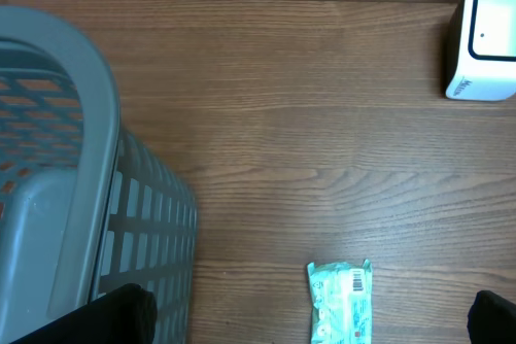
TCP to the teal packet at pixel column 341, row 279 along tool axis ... 9.3 in
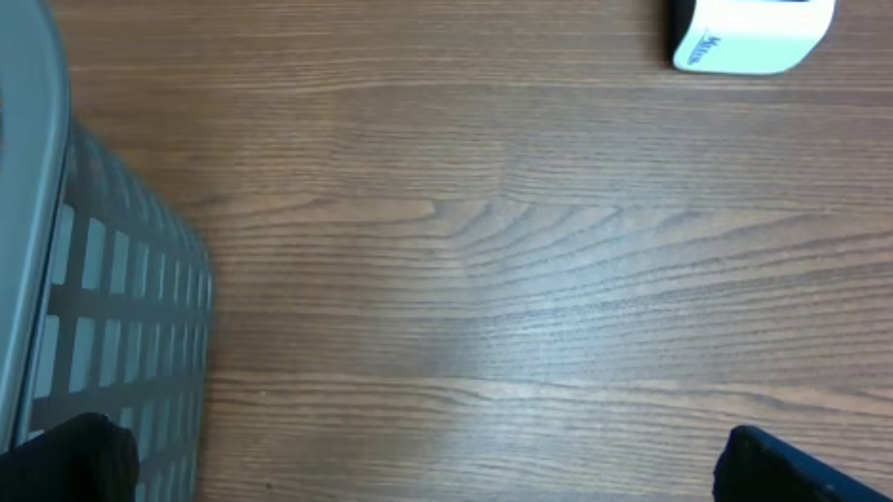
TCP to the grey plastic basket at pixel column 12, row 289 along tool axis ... 2.3 in
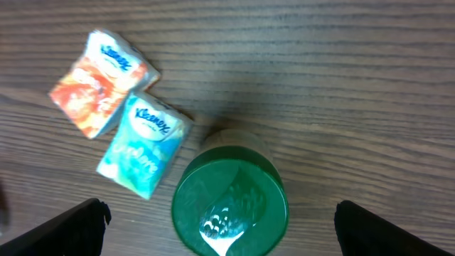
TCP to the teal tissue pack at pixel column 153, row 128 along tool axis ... 3.4 in
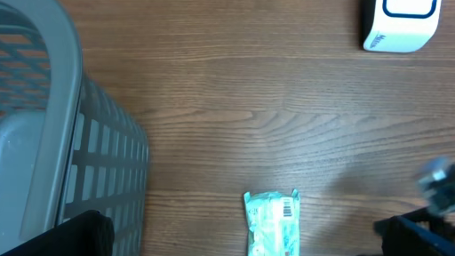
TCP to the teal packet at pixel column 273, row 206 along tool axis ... 9.3 in
